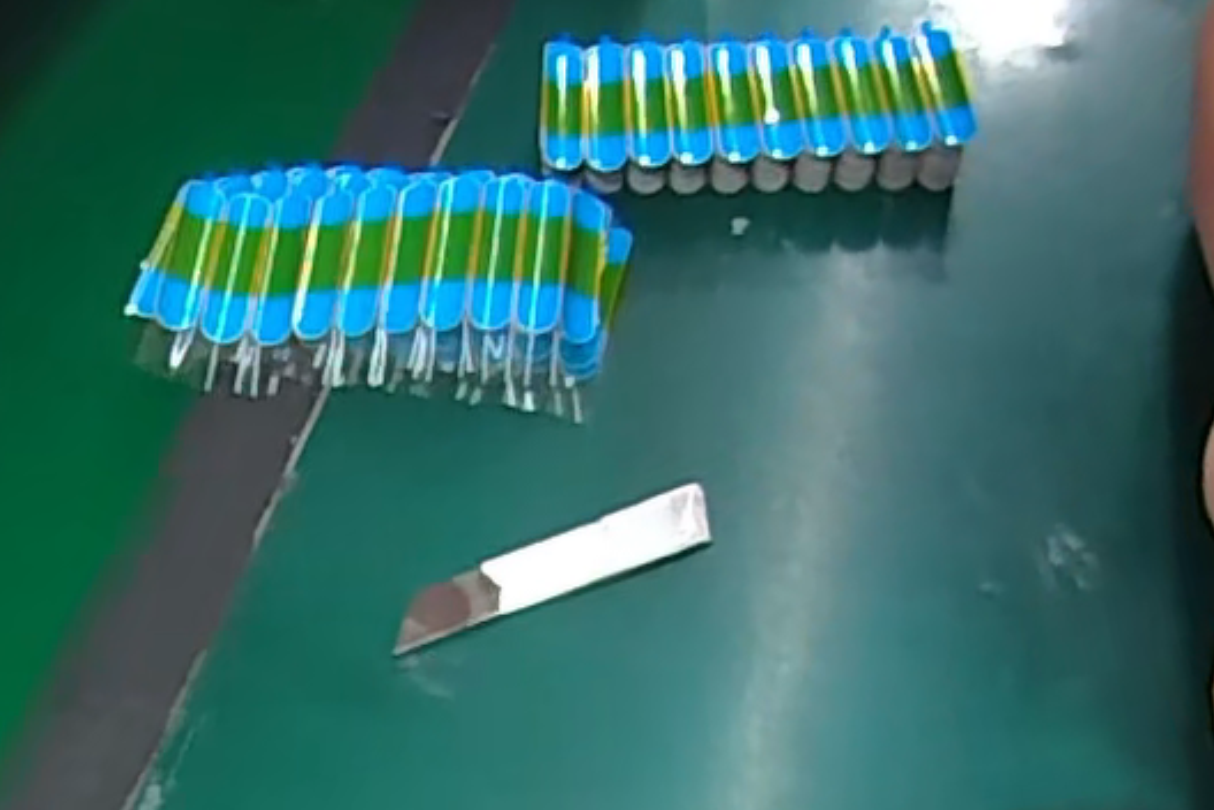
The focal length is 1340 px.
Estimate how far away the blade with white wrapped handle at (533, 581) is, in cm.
40.5
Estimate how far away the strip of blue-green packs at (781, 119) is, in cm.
50.9
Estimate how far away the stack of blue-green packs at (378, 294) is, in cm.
46.5
